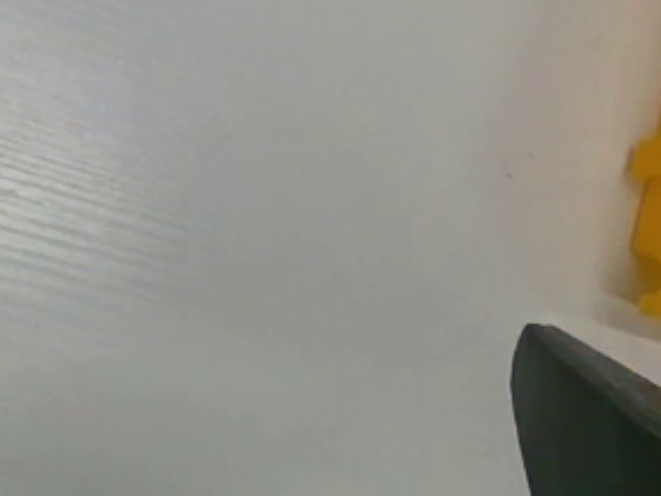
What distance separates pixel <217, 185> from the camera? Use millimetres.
307 mm
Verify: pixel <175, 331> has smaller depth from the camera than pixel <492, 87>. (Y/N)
Y
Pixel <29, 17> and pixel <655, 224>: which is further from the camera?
pixel <655, 224>
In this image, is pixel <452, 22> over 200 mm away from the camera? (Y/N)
Y
